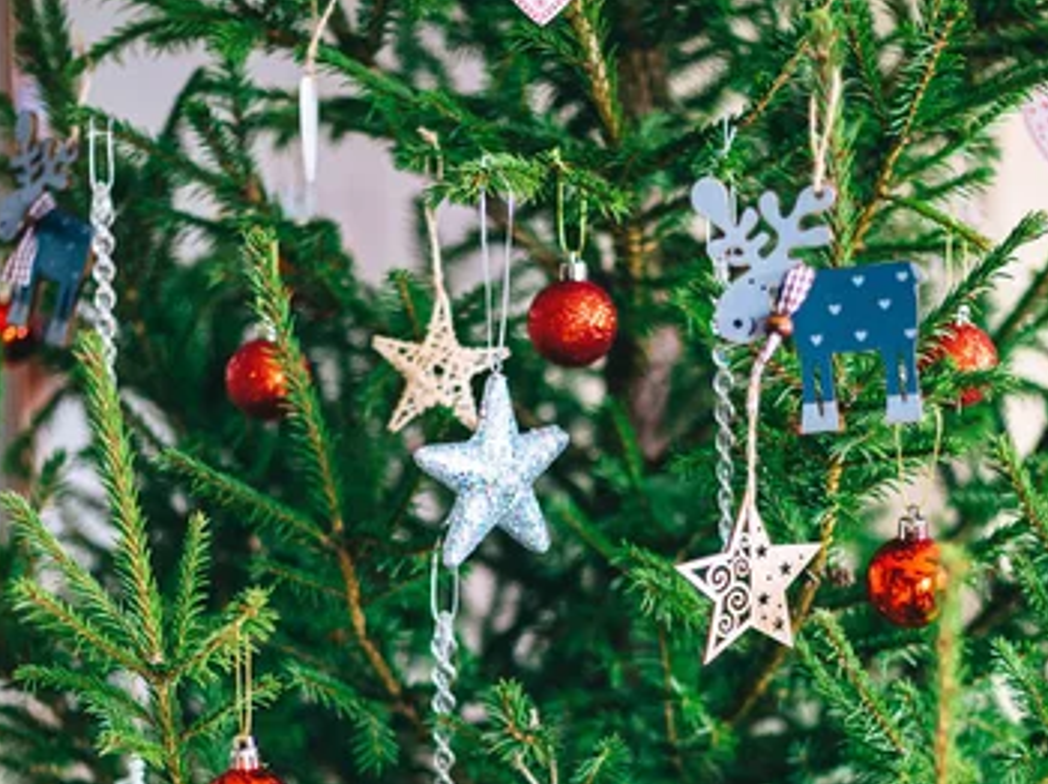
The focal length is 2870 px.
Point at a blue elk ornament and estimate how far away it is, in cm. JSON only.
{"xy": [824, 306], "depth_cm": 93.7}
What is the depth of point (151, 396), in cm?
126.4
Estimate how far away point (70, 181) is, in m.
1.236
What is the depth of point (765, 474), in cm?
100.4
